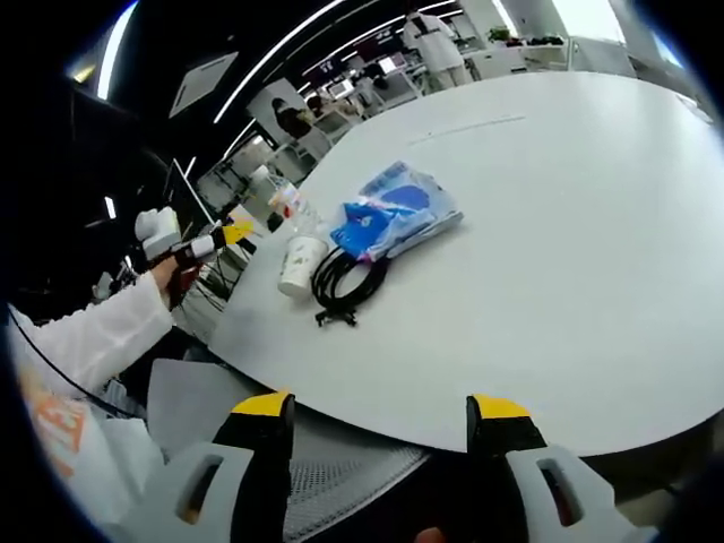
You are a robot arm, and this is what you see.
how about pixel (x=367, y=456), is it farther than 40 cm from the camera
no
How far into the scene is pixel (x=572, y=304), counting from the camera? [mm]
151
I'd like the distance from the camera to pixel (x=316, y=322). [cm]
31.1
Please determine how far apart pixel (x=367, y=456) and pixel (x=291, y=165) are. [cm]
436.4
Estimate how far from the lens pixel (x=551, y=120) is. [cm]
29.5
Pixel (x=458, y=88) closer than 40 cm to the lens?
no
